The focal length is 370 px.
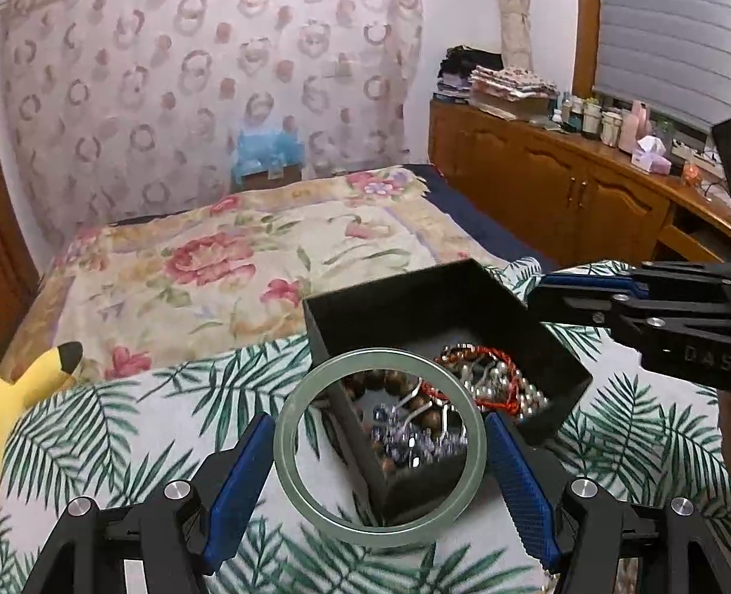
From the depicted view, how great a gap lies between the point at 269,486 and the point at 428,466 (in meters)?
0.10

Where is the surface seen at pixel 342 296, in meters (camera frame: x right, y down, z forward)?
(-0.014, 0.000, 0.231)

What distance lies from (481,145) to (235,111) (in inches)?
50.33

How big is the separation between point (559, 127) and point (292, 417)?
1740 millimetres

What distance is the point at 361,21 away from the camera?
1559 mm

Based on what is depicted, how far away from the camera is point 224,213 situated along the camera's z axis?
1.17 m

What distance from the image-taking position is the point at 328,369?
128 millimetres

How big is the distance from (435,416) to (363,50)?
2023 mm

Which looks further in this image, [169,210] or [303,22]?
[169,210]

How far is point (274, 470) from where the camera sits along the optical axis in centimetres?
19.1

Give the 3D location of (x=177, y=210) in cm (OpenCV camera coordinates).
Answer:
(-103.0, -48.6, 179.0)

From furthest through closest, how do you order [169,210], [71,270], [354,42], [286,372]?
[169,210] > [354,42] > [71,270] > [286,372]

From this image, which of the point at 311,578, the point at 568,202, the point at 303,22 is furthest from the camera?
the point at 303,22

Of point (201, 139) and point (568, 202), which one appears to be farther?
point (201, 139)

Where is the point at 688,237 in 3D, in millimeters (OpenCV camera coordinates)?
(1022, -215, 820)

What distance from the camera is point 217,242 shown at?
3.366ft

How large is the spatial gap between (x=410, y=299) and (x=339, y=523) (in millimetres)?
174

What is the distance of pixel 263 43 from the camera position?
58.84 inches

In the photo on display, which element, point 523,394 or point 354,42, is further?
point 354,42

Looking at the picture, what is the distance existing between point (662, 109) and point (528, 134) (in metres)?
0.69

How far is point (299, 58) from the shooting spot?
1.61m

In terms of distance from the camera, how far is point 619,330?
0.12 meters

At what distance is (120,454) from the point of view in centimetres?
19.2
